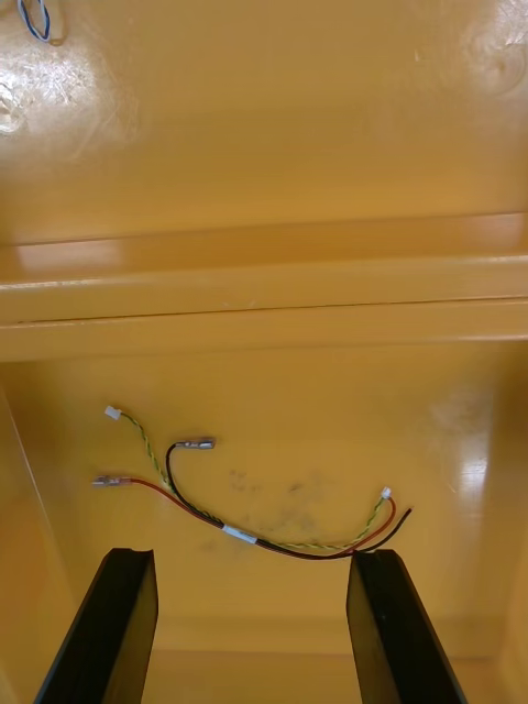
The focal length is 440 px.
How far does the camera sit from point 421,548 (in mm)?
269

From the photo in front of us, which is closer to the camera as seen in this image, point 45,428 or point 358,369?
point 358,369

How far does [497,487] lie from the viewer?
0.25 meters

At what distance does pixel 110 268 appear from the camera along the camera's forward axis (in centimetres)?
15.9

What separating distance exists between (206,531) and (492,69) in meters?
0.28

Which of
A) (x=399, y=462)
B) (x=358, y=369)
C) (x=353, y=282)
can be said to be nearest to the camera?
(x=353, y=282)

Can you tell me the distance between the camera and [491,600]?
284mm

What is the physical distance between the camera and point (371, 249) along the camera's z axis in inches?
6.06

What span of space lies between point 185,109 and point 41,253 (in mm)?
89

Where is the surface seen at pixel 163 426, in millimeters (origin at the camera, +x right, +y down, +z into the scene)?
(-51, 42, 245)

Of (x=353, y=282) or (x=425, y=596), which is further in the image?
(x=425, y=596)

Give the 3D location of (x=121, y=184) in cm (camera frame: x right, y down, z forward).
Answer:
(-6.0, -7.6, 19.6)

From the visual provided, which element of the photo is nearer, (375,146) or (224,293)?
(224,293)

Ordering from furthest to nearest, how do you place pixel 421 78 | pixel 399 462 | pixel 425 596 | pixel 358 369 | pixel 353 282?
pixel 425 596
pixel 399 462
pixel 358 369
pixel 421 78
pixel 353 282

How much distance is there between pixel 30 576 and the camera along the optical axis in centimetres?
26.5

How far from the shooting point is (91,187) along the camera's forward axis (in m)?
0.20

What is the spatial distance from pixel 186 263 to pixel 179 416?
0.363 ft

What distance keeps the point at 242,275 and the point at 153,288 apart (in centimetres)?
3.1

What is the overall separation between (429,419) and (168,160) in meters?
0.18

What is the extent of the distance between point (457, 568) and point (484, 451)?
0.293ft

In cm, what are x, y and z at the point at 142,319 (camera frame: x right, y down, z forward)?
(-3.9, -1.1, 15.3)

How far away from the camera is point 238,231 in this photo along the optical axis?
7.90 inches

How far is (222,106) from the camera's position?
18.1cm
